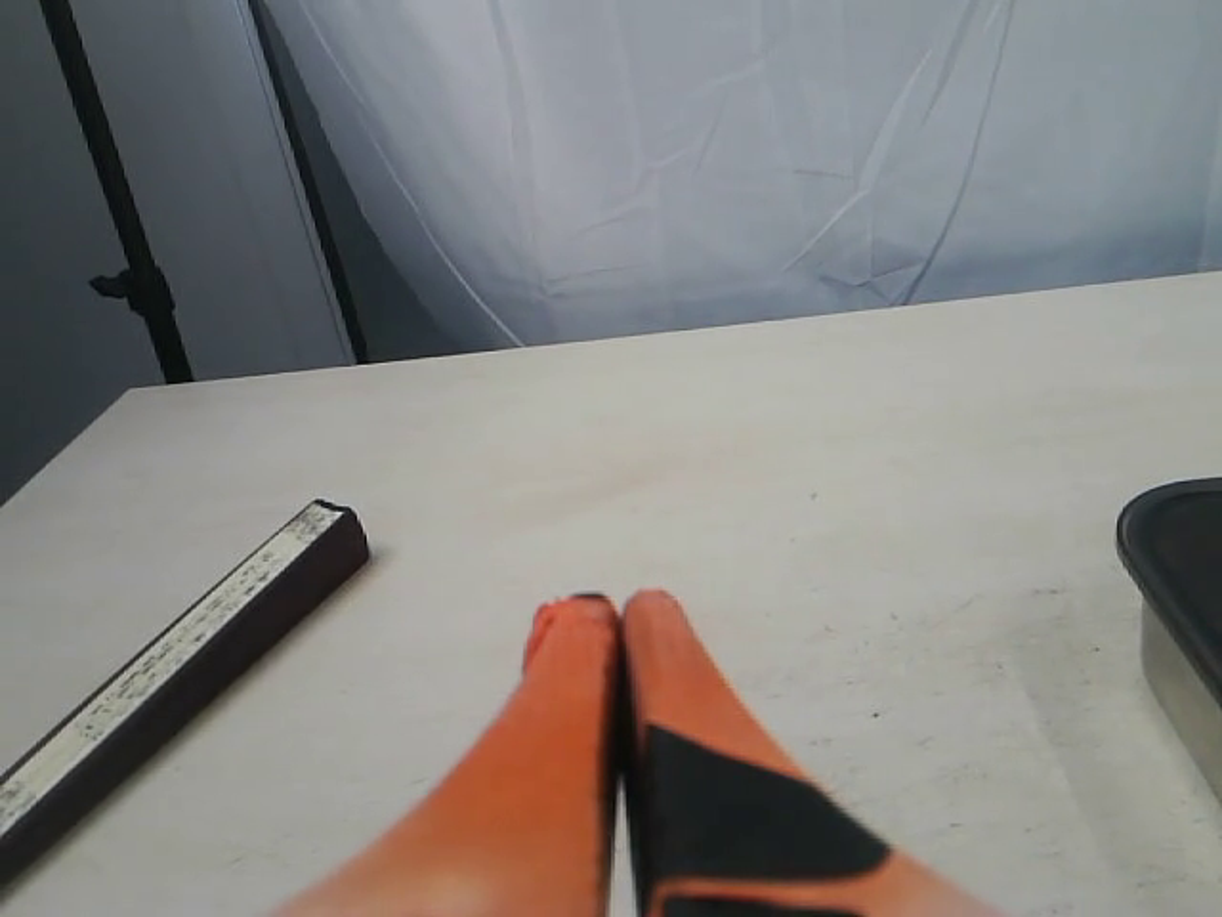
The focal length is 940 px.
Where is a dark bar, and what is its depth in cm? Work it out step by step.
Pixel: (174, 669)
Endpoints: (135, 653), (193, 717)
Apparent span = √((193 - 135)² + (717 - 653)²) = 86 px
Actual span ≈ 3.5 cm
Depth = focal length × actual span / apparent span = 940 × 3.5 / 86 = 38.3 cm
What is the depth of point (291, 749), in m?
0.37
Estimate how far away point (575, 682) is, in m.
0.09
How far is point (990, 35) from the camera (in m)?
0.63
